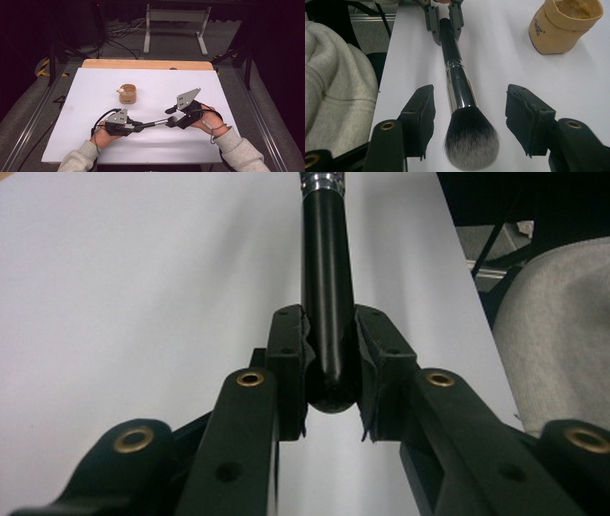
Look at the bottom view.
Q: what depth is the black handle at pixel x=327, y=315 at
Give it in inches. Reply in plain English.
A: In camera coordinates, the black handle at pixel x=327, y=315 has a depth of 4.1 inches.
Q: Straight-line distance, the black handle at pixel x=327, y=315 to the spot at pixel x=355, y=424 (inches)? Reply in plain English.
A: The distance from the black handle at pixel x=327, y=315 to the spot at pixel x=355, y=424 is 3.3 inches.
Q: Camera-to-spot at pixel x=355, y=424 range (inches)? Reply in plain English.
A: The spot at pixel x=355, y=424 appears at a camera distance of 6.6 inches.
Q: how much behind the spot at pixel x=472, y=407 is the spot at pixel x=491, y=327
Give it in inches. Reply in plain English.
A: The spot at pixel x=491, y=327 sits deeper in the scene than the spot at pixel x=472, y=407, by 8.7 inches.
